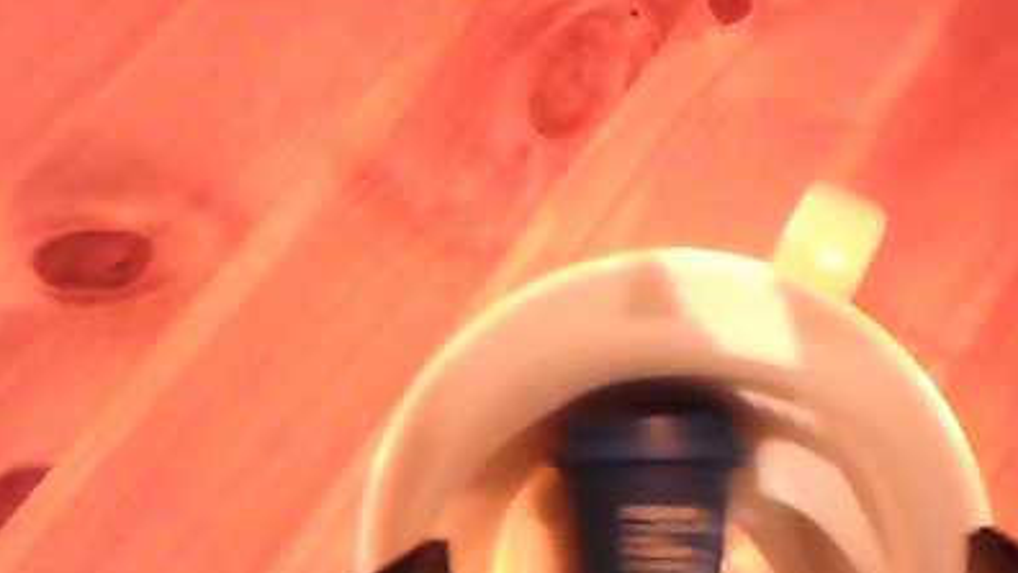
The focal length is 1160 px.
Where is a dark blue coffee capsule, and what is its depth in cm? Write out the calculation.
Pixel: (651, 551)
Edge pixels: (568, 535), (725, 527)
Size in pixels = √((725 - 568)² + (535 - 527)²) = 157 px
Physical size ≈ 2.7 cm
Depth = focal length × physical size / size in pixels = 1160 × 2.7 / 157 = 19.9 cm
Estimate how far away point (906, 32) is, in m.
0.27
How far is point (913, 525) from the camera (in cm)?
16.7
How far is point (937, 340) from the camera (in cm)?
24.6
